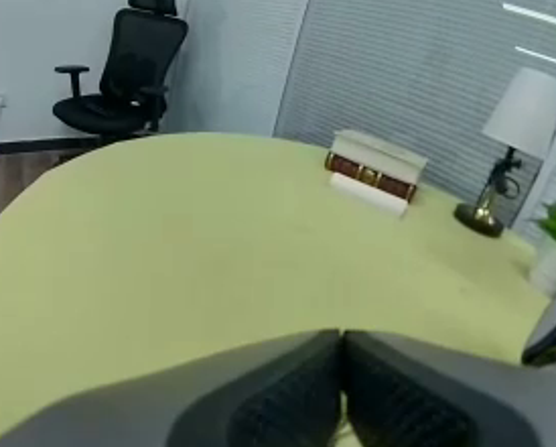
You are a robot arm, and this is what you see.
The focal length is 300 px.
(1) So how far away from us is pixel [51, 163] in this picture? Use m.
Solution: ~1.806 metres
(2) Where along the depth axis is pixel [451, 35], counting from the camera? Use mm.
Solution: ~758 millimetres
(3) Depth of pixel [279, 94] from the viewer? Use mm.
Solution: ~1334 millimetres
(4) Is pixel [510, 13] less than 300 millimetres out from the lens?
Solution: no
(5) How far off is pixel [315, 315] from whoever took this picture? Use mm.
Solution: ~318 millimetres
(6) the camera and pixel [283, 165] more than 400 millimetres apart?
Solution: yes
